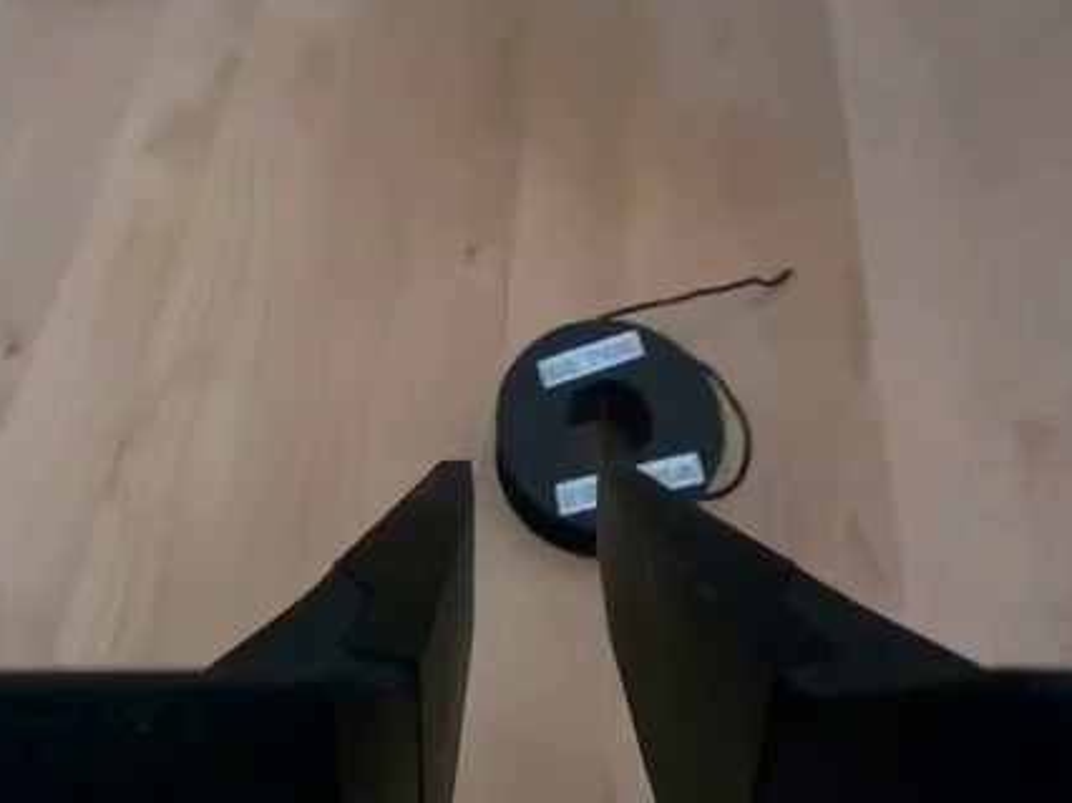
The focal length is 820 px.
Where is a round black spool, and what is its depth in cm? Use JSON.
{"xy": [637, 409], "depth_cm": 24.7}
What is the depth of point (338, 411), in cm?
28.5
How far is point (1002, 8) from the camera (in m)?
0.359
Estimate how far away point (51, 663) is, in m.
0.250
